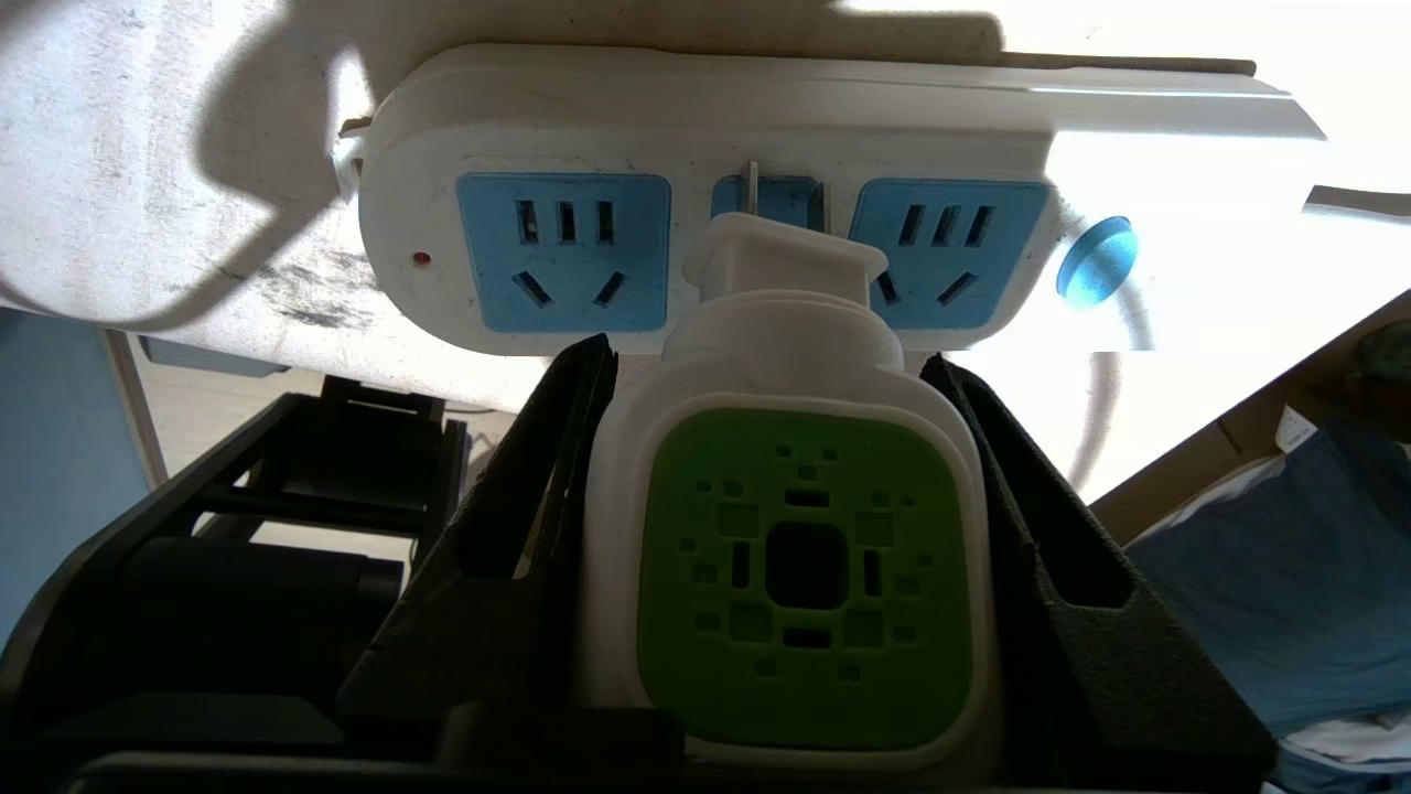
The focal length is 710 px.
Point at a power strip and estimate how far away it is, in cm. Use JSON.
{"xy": [546, 163], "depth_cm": 11.3}
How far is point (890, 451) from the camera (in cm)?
8.0
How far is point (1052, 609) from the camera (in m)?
0.075
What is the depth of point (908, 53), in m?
0.131
